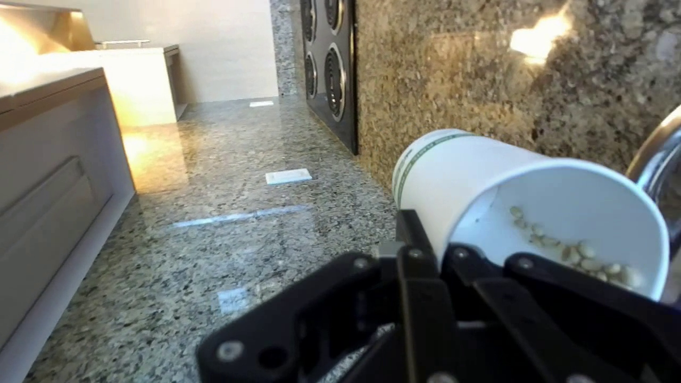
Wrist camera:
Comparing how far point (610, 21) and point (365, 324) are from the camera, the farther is point (610, 21).
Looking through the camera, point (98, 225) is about 74.8cm away.
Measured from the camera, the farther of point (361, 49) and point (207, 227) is point (361, 49).
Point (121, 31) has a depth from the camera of 165.1cm.
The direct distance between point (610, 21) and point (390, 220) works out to 46.4cm.
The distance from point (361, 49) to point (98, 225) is 66.7cm.
